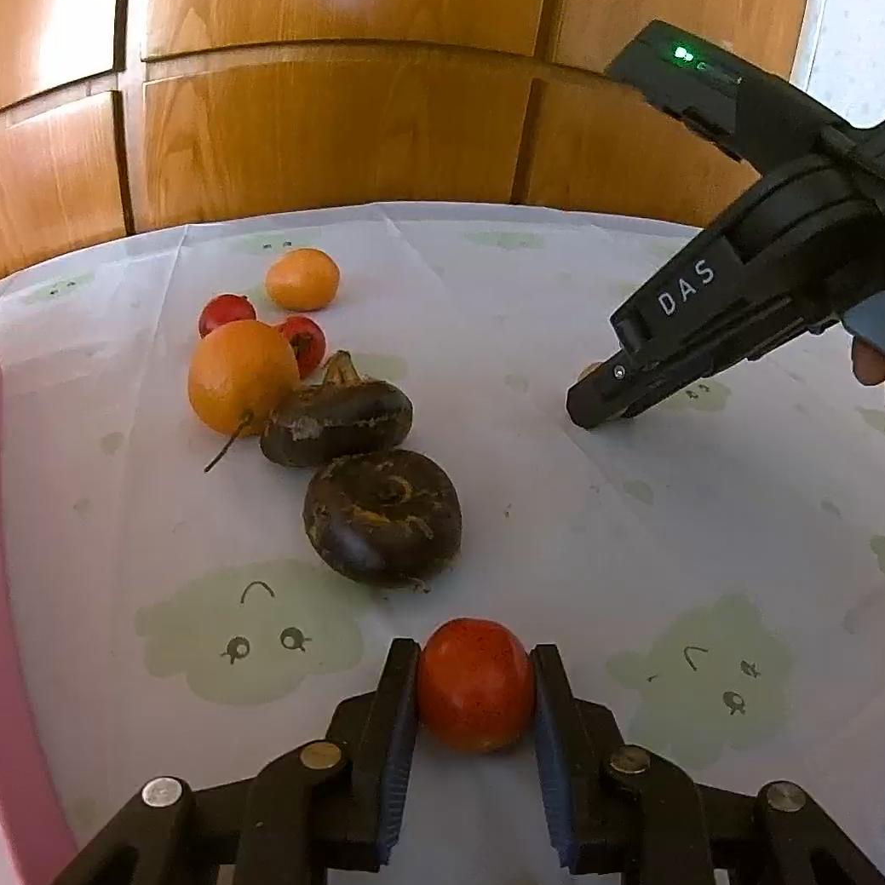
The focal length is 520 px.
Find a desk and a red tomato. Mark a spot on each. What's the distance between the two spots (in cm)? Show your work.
Desk: at (646, 523), depth ≈ 17.4 cm
Red tomato: at (476, 685), depth ≈ 10.0 cm
Offset across the image ≈ 6.7 cm
Depth offset = 17.4 - 10.0 = 7.4 cm
Total distance = √(offset across the image² + depth offset²) = √(6.7² + 7.4²) = 10.0 cm
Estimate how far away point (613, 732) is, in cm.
8.5
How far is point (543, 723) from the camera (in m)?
0.091
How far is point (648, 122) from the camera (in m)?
0.440
